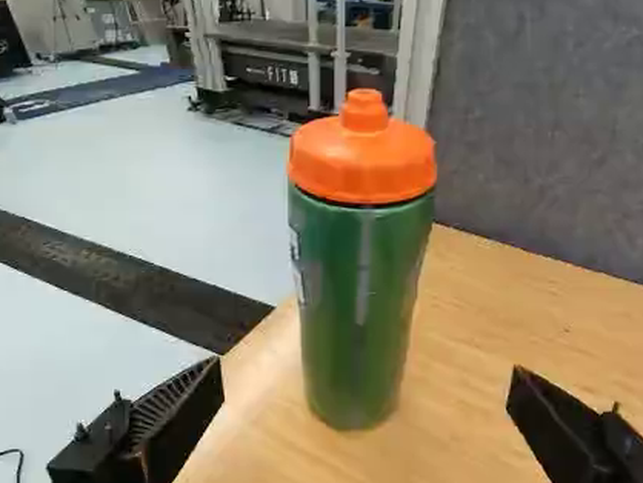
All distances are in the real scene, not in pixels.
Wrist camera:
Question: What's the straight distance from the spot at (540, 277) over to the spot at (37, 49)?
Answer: 20.3 ft

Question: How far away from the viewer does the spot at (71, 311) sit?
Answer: 4.7 ft

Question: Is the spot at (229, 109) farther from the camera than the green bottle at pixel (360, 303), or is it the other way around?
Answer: the spot at (229, 109)

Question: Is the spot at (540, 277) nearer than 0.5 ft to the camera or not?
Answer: no

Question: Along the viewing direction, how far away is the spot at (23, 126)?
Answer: 10.5 ft

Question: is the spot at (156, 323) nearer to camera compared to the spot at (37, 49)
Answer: yes

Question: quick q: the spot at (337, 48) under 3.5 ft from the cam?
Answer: no

